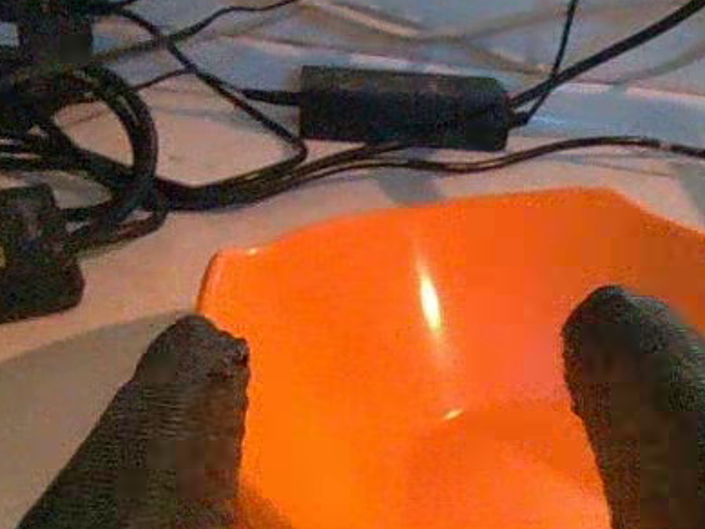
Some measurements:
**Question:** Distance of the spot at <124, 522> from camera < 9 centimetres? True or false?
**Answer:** True

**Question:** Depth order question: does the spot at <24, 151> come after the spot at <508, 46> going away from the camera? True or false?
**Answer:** False

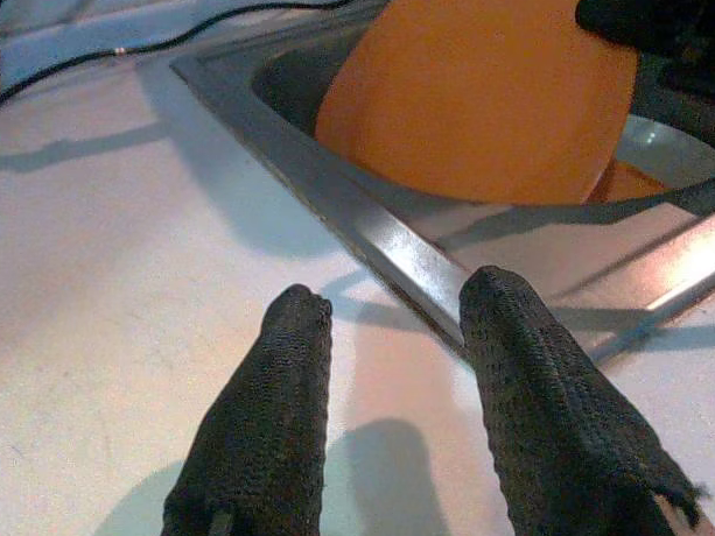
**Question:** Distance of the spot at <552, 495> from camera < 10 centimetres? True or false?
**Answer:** True

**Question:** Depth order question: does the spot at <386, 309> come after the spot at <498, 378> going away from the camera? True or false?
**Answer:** True

